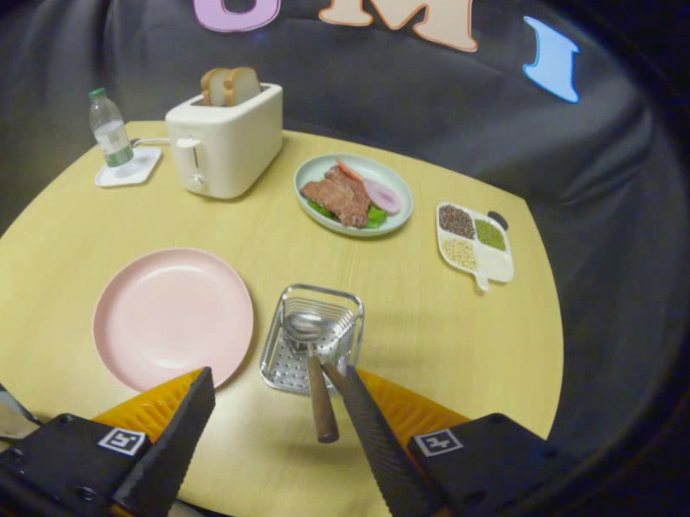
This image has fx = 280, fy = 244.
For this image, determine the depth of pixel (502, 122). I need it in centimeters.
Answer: 51.3 cm.
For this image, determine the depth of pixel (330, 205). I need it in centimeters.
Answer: 40.6 cm.
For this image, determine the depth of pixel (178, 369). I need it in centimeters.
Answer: 24.8 cm.
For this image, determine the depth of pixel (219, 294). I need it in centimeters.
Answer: 31.1 cm.
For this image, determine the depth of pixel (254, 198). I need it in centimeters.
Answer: 43.6 cm.
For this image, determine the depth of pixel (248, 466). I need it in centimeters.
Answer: 20.6 cm.
